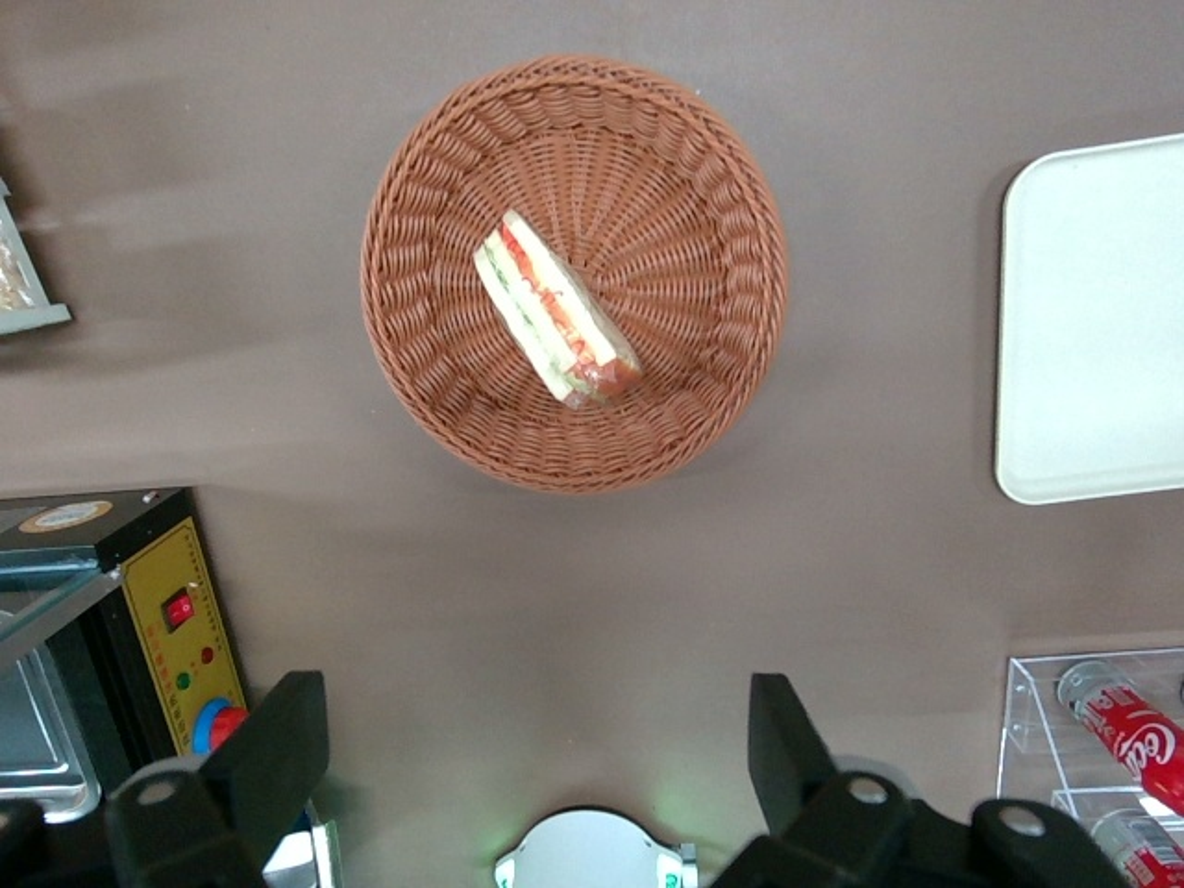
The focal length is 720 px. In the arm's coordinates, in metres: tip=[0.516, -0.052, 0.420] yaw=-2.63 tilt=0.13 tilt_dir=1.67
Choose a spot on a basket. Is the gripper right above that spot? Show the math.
Basket: pixel (703, 221)
Spot straight below the gripper: (599, 399)
Error right in the picture ≈ 0.072 m
Error up in the picture ≈ 0.111 m
Picture right, in the arm's axes = (cos(yaw), sin(yaw)) = (cos(-2.63), sin(-2.63)) = (-0.872, -0.490)
Picture up, in the arm's axes = (-sin(yaw), cos(yaw)) = (0.490, -0.872)
Move = error right * picture right + error up * picture up = 0.072 * (-0.872, -0.490) + 0.111 * (0.490, -0.872) = (-0.008, -0.132) m
Target = tip + move = (0.516, -0.052) + (-0.008, -0.132) = (0.508, -0.184) m
Distance to move = sqrt((-0.008)^2 + (-0.132)^2) = 0.132 m
Lined up (within 0.02 m)? 0.132 >= 0.02, so no
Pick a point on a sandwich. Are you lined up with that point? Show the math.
Sandwich: pixel (554, 309)
Spot straight below the gripper: (599, 399)
Error right in the picture ≈ -0.029 m
Error up in the picture ≈ 0.056 m
Picture right, in the arm's axes = (cos(yaw), sin(yaw)) = (cos(-2.63), sin(-2.63)) = (-0.872, -0.490)
Picture up, in the arm's axes = (-sin(yaw), cos(yaw)) = (0.490, -0.872)
Move = error right * picture right + error up * picture up = -0.029 * (-0.872, -0.490) + 0.056 * (0.490, -0.872) = (0.053, -0.035) m
Target = tip + move = (0.516, -0.052) + (0.053, -0.035) = (0.569, -0.087) m
Distance to move = sqrt(0.053^2 + (-0.035)^2) = 0.064 m
Lined up (within 0.02 m)? 0.064 >= 0.02, so no
